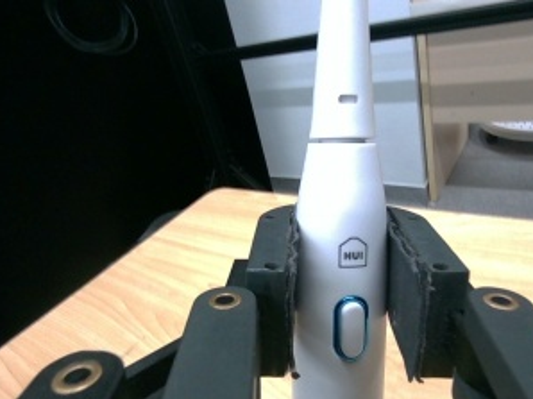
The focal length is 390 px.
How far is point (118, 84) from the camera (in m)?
1.173
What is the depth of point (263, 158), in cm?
158.5
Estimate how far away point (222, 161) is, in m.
1.440
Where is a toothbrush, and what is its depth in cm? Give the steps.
Location: (342, 269)
Edge pixels: (295, 214), (385, 215)
Size in pixels = sqrt((385 - 295)**2 + (215 - 214)**2) = 90 px
Real size ~ 2.2 cm
Depth = focal length * real size / size in pixels = 390 * 2.2 / 90 = 9.5 cm
